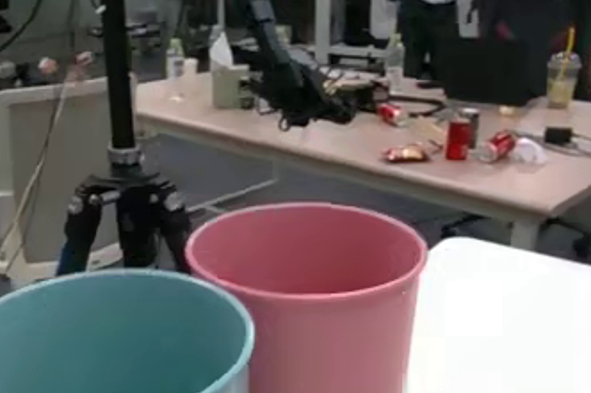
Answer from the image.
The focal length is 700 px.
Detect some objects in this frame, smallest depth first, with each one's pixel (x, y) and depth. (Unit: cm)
- red soda can: [460, 128], 170.1 cm
- red soda can: [501, 144], 173.4 cm
- red soda can: [388, 112], 210.7 cm
- black laptop: [490, 70], 224.4 cm
- plastic bottle: [175, 63], 252.2 cm
- white shelf: [335, 48], 745.5 cm

